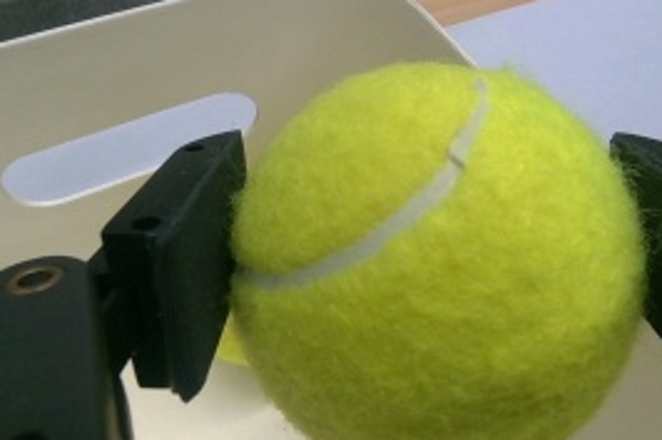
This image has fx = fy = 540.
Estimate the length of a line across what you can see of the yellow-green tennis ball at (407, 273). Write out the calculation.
Actual size ≈ 6.6 cm
Opposite edges: (240, 273), (643, 273)
Apparent size = 643 - 240 = 403 px
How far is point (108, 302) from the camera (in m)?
0.07
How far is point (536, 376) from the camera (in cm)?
7.7
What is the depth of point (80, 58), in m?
0.15
